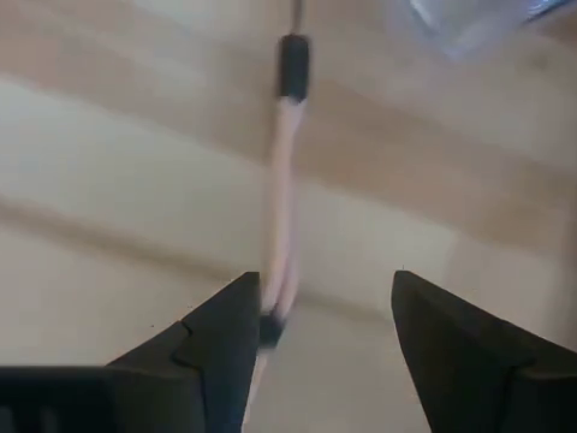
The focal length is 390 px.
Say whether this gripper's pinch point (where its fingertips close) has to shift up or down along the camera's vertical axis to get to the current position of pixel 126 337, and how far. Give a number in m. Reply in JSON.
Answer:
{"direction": "down", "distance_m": 0.020}

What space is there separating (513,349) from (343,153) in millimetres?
93

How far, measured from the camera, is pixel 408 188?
0.486ft

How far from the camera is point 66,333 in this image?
123 mm

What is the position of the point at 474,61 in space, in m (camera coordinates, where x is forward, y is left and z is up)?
(0.156, -0.074, 0.062)

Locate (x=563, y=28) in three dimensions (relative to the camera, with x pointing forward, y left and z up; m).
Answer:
(0.165, -0.117, 0.080)

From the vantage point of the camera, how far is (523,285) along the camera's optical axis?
0.16m

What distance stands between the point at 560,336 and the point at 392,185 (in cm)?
9.9

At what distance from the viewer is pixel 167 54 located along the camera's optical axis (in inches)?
5.14

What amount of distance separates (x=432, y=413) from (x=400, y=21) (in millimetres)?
135

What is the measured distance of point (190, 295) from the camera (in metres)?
0.13

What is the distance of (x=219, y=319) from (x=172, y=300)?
6.2cm

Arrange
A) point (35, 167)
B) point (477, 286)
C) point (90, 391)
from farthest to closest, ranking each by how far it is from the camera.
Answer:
1. point (477, 286)
2. point (35, 167)
3. point (90, 391)

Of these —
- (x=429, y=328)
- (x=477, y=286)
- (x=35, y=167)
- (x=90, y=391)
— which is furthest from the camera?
(x=477, y=286)

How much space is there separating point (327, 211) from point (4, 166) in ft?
0.34

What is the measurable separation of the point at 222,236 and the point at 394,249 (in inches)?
2.52

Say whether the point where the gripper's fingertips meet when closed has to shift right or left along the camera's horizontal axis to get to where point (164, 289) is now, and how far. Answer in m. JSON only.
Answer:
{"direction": "left", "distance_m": 0.052}

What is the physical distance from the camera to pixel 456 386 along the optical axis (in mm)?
73

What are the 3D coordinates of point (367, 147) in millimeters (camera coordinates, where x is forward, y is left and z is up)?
(145, -29, 26)

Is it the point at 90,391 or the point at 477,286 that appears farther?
the point at 477,286

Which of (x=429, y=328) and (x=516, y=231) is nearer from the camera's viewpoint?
(x=429, y=328)

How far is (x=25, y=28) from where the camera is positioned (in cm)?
12.1

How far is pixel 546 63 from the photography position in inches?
6.42

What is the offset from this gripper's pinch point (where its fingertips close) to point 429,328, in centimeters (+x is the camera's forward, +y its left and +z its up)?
(-2.6, -1.9, -0.5)

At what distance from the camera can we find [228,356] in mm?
71

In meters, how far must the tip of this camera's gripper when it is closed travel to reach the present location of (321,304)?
0.03
